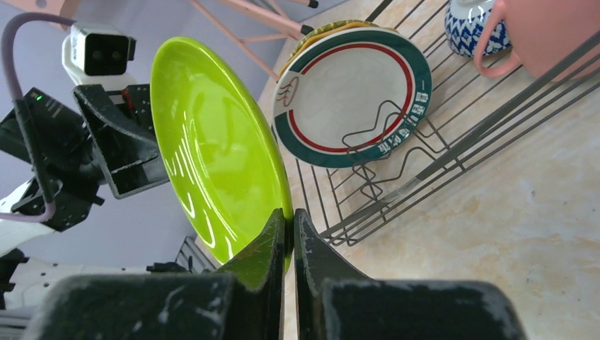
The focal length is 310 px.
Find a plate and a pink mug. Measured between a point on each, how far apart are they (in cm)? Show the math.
Plate: at (353, 95), depth ~ 38.1 cm
Pink mug: at (550, 25), depth ~ 24.7 cm
Offset across the image ~ 14.0 cm
Depth offset = 38.1 - 24.7 = 13.4 cm
Straight-line distance = sqrt(offset across the image**2 + depth offset**2) = sqrt(14.0**2 + 13.4**2) = 19.4 cm
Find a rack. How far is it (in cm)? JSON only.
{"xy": [468, 95], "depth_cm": 38.9}
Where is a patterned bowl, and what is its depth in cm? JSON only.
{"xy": [471, 18], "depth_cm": 34.8}
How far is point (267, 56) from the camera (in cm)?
94.6
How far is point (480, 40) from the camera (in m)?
0.300
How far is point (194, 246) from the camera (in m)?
0.843
